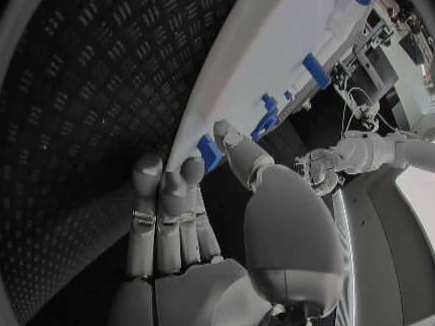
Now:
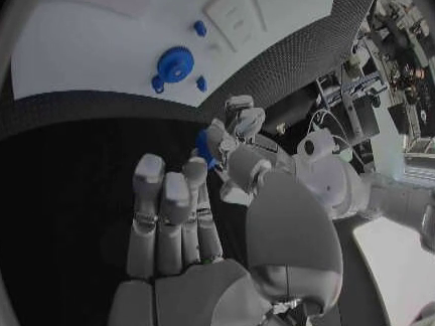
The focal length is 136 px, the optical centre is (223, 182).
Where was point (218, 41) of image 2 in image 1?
[291, 91]
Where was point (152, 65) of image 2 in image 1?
[255, 125]
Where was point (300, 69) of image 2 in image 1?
[328, 66]
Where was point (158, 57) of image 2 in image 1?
[260, 119]
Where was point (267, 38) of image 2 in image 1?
hidden
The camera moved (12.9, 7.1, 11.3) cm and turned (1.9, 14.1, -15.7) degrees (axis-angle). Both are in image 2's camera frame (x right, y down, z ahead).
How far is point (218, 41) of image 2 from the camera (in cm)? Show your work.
Match in image 1: (291, 91)
Lens distortion: too large to triangulate
Depth: about 17.9 cm
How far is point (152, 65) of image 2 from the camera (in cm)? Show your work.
Match in image 1: (255, 125)
Lens distortion: too large to triangulate
Depth: about 16.3 cm
